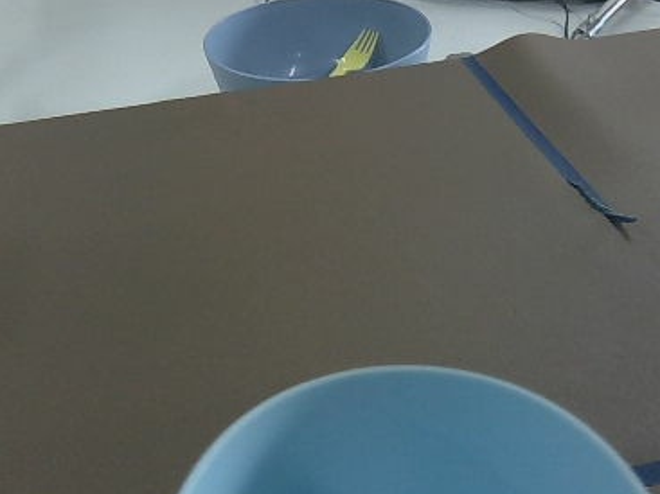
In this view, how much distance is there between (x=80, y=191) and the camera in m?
0.520

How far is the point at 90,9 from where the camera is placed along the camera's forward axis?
3.576 feet

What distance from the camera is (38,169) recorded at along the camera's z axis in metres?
0.544

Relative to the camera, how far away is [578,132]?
0.538 m

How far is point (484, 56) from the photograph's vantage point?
634 mm

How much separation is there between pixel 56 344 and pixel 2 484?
0.273 feet

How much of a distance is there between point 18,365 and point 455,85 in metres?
0.361

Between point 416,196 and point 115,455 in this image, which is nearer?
point 115,455

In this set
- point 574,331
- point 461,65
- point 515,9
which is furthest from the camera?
point 515,9

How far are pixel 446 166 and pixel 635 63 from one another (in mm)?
203

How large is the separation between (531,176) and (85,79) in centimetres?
58.1

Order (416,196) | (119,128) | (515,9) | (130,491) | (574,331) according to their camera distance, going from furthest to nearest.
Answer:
(515,9) → (119,128) → (416,196) → (574,331) → (130,491)

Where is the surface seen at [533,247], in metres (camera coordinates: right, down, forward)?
(0.108, 0.000, 0.441)

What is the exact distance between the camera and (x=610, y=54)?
0.629 m

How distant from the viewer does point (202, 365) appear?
0.384 m

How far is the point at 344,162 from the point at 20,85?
527mm

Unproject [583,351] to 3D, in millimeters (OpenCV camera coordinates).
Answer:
(114, 47, 374)

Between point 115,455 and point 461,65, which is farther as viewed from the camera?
point 461,65

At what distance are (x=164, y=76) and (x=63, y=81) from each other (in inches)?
4.30

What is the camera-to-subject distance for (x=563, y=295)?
0.407m

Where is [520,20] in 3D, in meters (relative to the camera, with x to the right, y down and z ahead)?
(0.220, -0.261, 0.965)

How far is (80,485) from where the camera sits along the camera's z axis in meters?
0.333

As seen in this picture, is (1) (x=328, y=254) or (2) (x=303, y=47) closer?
(1) (x=328, y=254)
